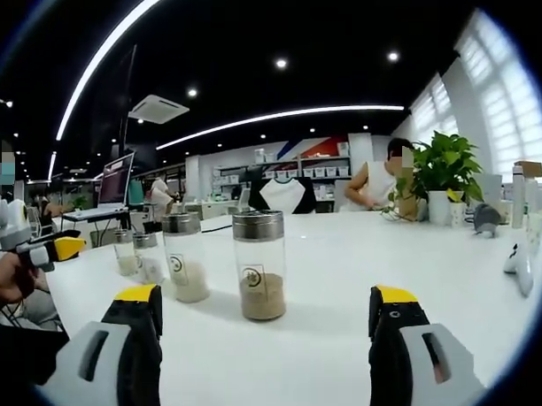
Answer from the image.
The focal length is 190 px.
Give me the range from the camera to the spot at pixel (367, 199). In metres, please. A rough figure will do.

1.2

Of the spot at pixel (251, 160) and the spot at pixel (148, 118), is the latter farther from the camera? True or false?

False

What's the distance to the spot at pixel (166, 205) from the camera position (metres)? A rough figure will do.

2.1

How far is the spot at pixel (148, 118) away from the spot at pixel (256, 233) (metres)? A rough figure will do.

3.8

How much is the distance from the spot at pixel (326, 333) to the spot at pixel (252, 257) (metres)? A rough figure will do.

0.1

